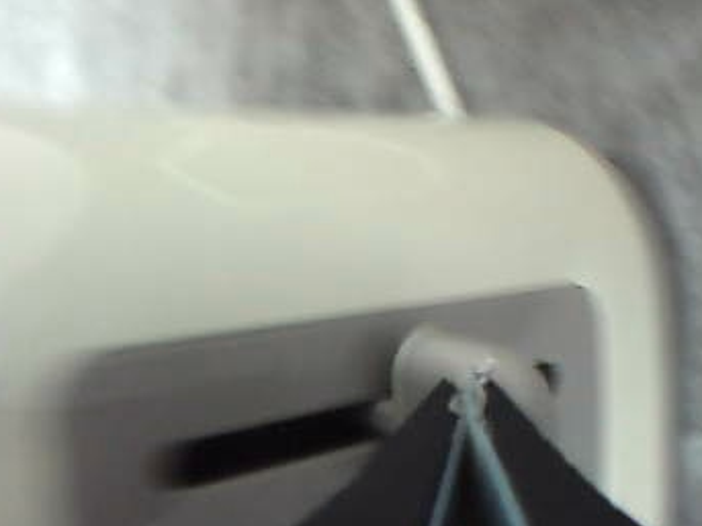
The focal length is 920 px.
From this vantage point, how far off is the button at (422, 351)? 15.4cm.
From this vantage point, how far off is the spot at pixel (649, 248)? 20.3cm.
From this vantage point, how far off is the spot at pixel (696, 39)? 21.0cm.
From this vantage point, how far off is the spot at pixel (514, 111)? 26.4cm.
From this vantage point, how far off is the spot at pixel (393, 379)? 15.5cm.
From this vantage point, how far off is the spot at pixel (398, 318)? 15.8cm.
